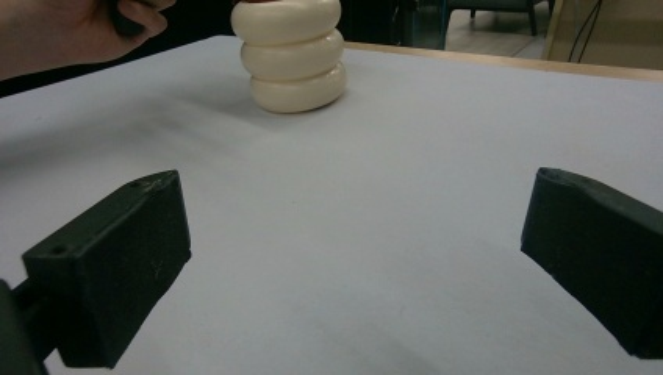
Tell me the distance between the camera and the cup at (293, 60).
A) 5.2 cm
B) 30.3 cm
C) 9.4 cm
D) 16.9 cm
B
Tell me the distance between the camera and point (408, 299).
A) 28.8 cm
B) 97.4 cm
C) 15.7 cm
D) 53.0 cm
C
Tell me the distance between the camera and point (147, 200).
A) 7.3 cm
B) 2.4 cm
C) 4.2 cm
D) 12.8 cm
A
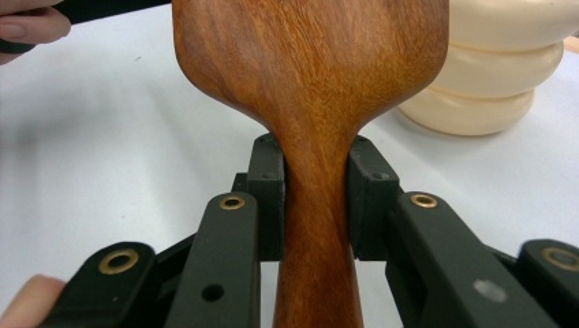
Tell me the distance between the camera and the brush at (314, 69).
A) 5.2 cm
B) 8.9 cm
C) 25.6 cm
D) 15.1 cm
B
Tell me the distance between the camera and point (78, 29).
A) 20.5 cm
B) 39.0 cm
C) 74.4 cm
D) 10.7 cm
B
Tell me the distance between the camera and the cup at (492, 69).
A) 17.7 cm
B) 8.5 cm
C) 4.1 cm
D) 36.8 cm
A
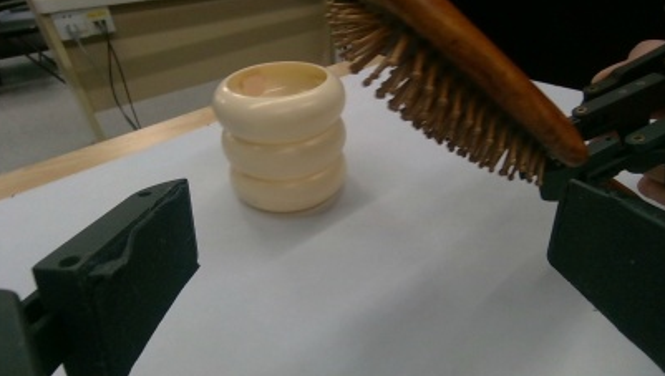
Tell me the distance between the camera and the cup at (281, 136).
A) 48.1 cm
B) 25.4 cm
C) 7.1 cm
D) 13.4 cm
B
Tell me the distance between the camera and point (282, 345).
A) 20.8 cm
B) 37.5 cm
C) 11.5 cm
D) 67.8 cm
A
Tell me the distance between the camera and point (65, 188).
A) 23.6 cm
B) 10.8 cm
C) 16.0 cm
D) 34.8 cm
D
